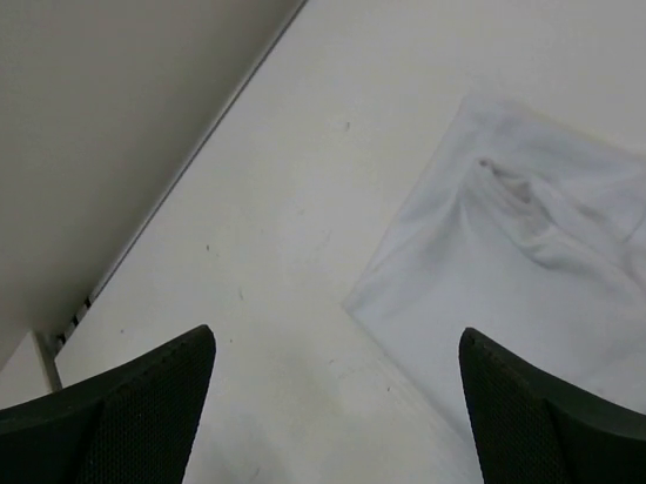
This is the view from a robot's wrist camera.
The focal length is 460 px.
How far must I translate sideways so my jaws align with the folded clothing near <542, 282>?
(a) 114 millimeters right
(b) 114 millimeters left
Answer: (a)
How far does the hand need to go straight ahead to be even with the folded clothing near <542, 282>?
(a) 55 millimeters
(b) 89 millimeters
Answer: (b)
